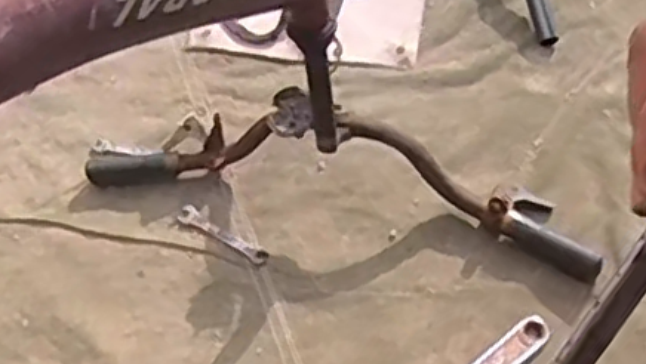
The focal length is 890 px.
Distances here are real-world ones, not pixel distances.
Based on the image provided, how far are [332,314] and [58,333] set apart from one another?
0.281 metres

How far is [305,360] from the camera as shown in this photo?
0.877 metres

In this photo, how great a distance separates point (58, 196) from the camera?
1006 millimetres

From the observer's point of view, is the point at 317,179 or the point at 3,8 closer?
the point at 3,8

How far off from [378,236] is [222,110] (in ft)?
0.883

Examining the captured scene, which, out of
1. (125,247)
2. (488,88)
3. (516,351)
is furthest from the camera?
(488,88)

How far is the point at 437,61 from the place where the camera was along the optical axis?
110.9 cm

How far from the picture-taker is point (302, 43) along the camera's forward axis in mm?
788

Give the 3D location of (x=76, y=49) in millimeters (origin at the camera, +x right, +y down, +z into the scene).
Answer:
(-127, -68, 456)

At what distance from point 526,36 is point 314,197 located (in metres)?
0.343

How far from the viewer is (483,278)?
92.0 cm

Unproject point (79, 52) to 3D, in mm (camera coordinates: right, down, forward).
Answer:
(-126, -67, 459)

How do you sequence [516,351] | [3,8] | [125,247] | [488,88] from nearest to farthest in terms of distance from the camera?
[3,8] < [516,351] < [125,247] < [488,88]

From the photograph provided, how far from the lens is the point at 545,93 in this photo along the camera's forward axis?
1027 millimetres

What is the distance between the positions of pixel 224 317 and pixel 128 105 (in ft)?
1.069

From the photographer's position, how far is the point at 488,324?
0.879 meters

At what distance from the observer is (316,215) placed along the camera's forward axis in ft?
3.207

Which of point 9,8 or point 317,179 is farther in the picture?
point 317,179

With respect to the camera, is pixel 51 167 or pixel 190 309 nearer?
pixel 190 309

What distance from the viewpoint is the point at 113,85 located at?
1.109 metres

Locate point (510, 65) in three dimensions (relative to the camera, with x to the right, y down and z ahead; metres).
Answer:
(0.225, -0.140, 1.075)

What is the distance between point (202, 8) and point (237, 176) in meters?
0.472

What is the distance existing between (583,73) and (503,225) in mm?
235
